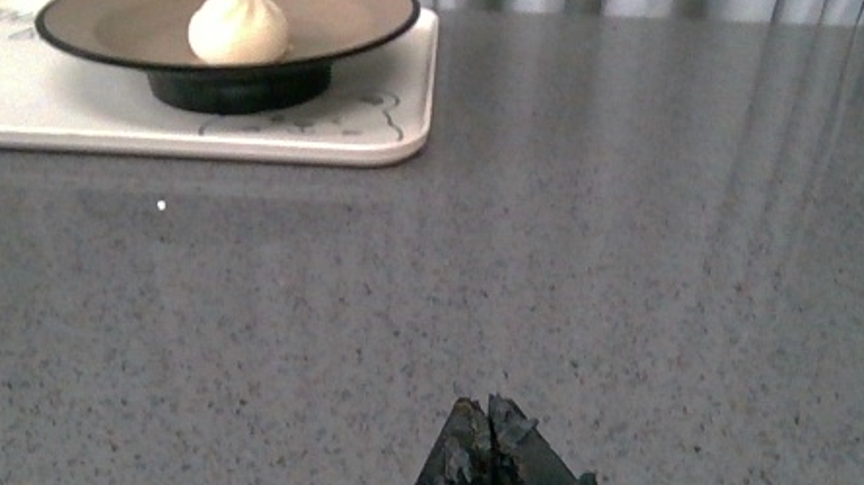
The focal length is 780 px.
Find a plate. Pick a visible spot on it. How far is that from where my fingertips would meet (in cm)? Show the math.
Where the fingertips would meet: at (464, 419), depth ~ 10.0 cm
Plate: at (127, 20), depth ~ 49.8 cm
Ahead = object depth - fingertip depth = 49.8 - 10.0 = 39.8 cm
Right of the fingertips ~ -18.6 cm
Down from the fingertips ~ -16.8 cm
Distance = sqrt(ahead**2 + right**2 + down**2) = sqrt(39.8**2 + (-18.6)**2 + (-16.8)**2) = 47.0 cm
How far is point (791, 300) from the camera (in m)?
0.314
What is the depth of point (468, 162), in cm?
41.7
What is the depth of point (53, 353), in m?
0.275
